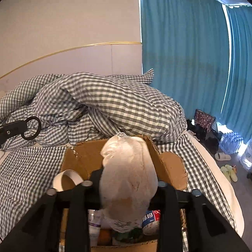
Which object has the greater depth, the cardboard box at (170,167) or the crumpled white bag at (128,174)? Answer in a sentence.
The cardboard box is further.
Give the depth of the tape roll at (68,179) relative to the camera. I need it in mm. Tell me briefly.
Estimated at 236 mm.
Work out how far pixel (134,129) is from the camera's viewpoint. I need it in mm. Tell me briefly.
Depth: 353 mm.
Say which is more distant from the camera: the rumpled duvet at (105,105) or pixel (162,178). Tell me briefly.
Looks like the rumpled duvet at (105,105).
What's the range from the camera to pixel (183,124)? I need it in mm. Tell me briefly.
Depth: 477 mm.
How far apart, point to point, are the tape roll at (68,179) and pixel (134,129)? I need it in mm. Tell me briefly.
Somewhere around 228 mm.
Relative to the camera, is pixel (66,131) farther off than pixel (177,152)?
yes
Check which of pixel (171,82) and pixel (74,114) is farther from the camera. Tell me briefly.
Farther: pixel (171,82)
